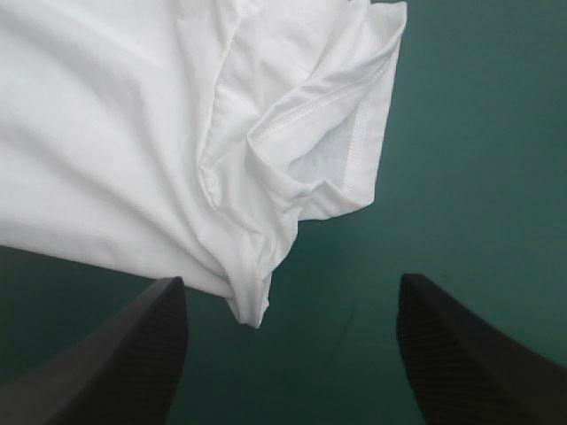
what's the real distance the T-shirt at (116, 133) to the point at (390, 227)
[cm] Reply in plain English. Straight-line distance, the T-shirt at (116, 133) to the point at (390, 227): 17.5 cm.
Would the T-shirt at (116, 133) be more than 15 cm from the camera in this shot? Write 1 for yes and 0 for no. 1
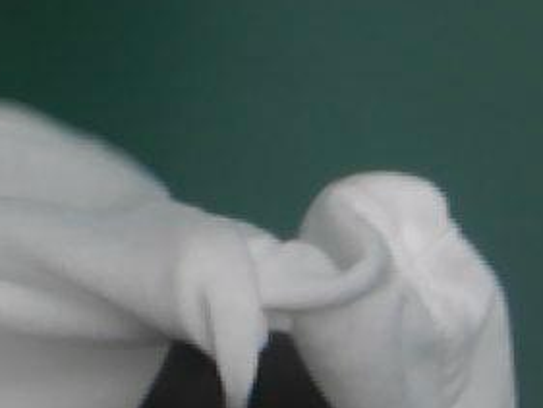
what's the real distance the point at (321, 29) to the point at (132, 76)
[cm] Reply in plain English. Straight-line distance, the point at (321, 29) to the point at (132, 76): 7.8 cm.
Would the point at (132, 76) be more than 21 cm from the camera in this shot? Write 1 for yes and 0 for no. 1
